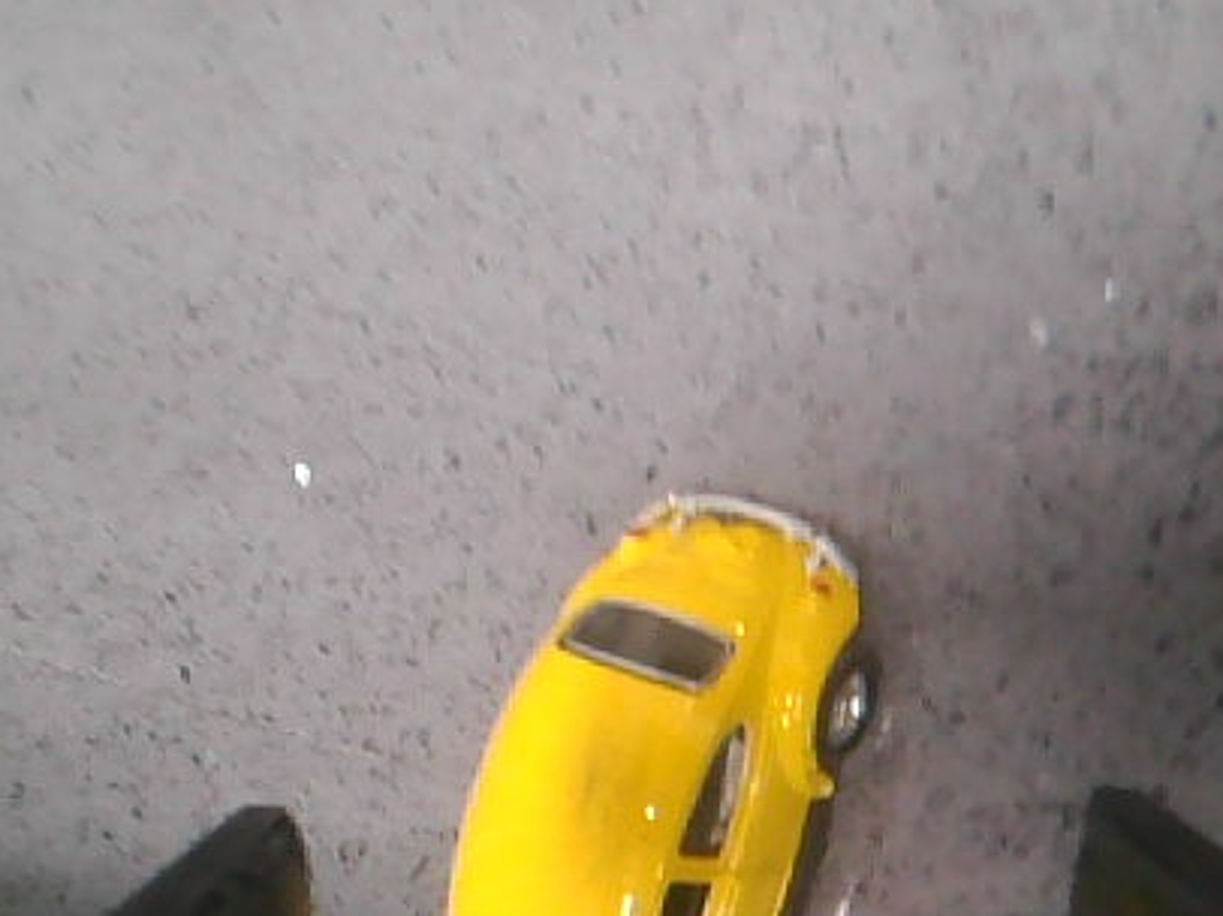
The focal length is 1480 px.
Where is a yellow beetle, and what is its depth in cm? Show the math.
Position in the image: (688, 706)
Edges: (468, 813), (786, 907)
Apparent span = √((786 − 468)² + (907 − 813)²) = 332 px
True span ≈ 4.8 cm
Depth = focal length × true span ÷ apparent span = 1480 × 4.8 ÷ 332 = 21.4 cm
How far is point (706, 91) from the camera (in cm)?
25.7
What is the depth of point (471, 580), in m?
0.269
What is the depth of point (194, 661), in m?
0.302
